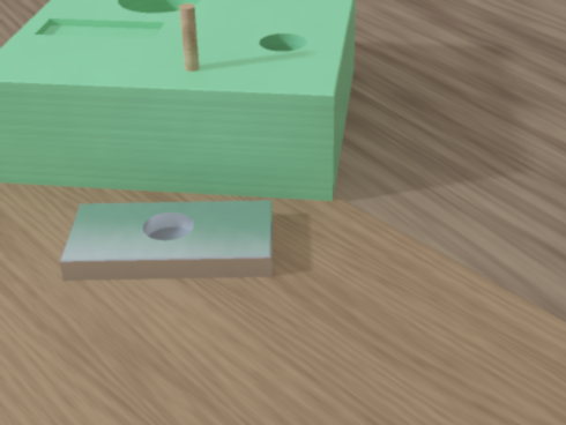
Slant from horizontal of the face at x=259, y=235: 0°
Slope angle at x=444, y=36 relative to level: 0°
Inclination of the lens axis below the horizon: 33°
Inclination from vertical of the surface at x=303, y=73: 90°
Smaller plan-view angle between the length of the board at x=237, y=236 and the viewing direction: 90°
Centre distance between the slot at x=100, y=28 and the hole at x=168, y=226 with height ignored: 104 millimeters
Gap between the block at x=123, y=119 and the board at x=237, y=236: 15 millimeters
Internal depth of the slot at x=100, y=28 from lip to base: 3 millimeters
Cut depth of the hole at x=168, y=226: 6 millimeters
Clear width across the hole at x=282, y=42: 20 millimeters
